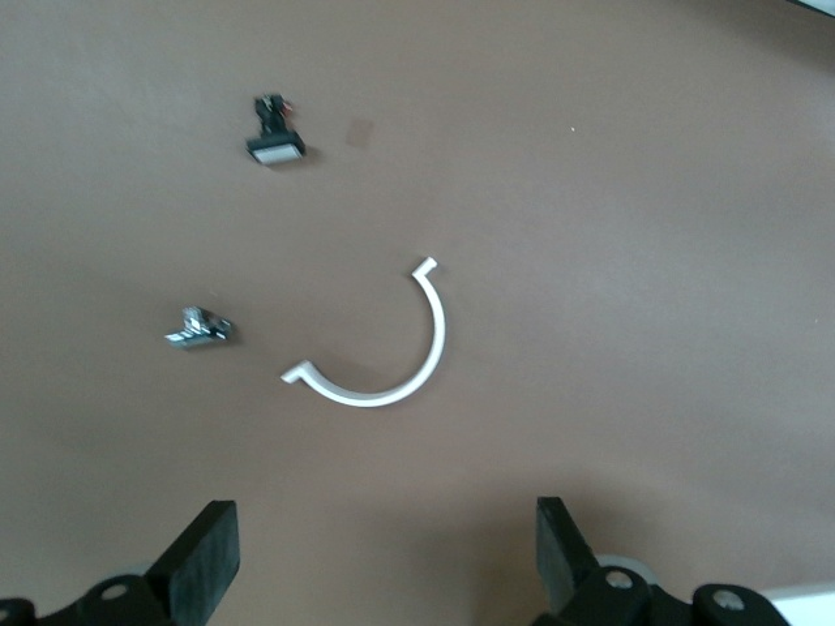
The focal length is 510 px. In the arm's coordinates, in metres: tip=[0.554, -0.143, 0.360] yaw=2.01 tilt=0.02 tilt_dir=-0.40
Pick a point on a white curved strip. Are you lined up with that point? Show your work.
White curved strip: at (420, 374)
Where the gripper would land: (417, 342)
Error right in the picture ≈ 0.003 m
Error up in the picture ≈ -0.031 m
Picture right, in the arm's axes = (cos(yaw), sin(yaw)) = (cos(2.01), sin(2.01)) = (-0.425, 0.905)
Picture up, in the arm's axes = (-sin(yaw), cos(yaw)) = (-0.905, -0.425)
Move = error right × picture right + error up × picture up = 0.003 × (-0.425, 0.905) + (-0.031) × (-0.905, -0.425) = (0.027, 0.016) m
Target = tip + move = (0.554, -0.143) + (0.027, 0.016) = (0.581, -0.127) m
Length of the move = √(0.027² + 0.016²) = 0.031 m
Lined up (within 0.02 m)? 0.031 ≥ 0.02, so no
